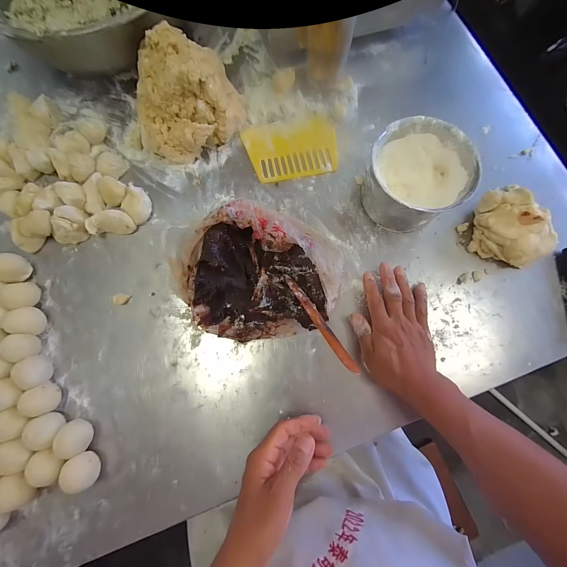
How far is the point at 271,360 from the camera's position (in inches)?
15.56

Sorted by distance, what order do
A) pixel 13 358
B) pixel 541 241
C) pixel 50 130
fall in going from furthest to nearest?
pixel 50 130 > pixel 541 241 > pixel 13 358

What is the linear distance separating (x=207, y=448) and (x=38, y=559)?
9.55 inches

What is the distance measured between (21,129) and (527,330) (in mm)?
904

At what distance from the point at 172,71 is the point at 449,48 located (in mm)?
553

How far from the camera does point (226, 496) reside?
0.348 meters

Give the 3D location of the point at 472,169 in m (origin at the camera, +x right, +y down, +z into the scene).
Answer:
(0.276, -0.166, 0.379)

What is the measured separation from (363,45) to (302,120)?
23.9 cm

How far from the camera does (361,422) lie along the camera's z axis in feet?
1.237

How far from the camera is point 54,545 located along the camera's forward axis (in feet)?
1.087

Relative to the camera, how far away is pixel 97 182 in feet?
1.371

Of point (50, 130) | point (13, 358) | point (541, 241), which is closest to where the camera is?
point (13, 358)

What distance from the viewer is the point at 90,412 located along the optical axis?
376 millimetres

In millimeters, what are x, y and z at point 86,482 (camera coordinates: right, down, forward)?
(-254, 256, 334)

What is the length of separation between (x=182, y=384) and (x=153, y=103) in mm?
457

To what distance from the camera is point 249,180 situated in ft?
1.514

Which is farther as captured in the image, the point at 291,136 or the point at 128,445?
the point at 291,136

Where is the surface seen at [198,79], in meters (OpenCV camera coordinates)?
(-0.126, -0.302, 0.384)

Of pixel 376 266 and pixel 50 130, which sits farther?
pixel 50 130

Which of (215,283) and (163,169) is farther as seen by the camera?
(163,169)

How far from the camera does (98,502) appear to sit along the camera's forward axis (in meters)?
0.349

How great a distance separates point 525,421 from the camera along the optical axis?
1183mm

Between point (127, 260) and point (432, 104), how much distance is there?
63.5 centimetres
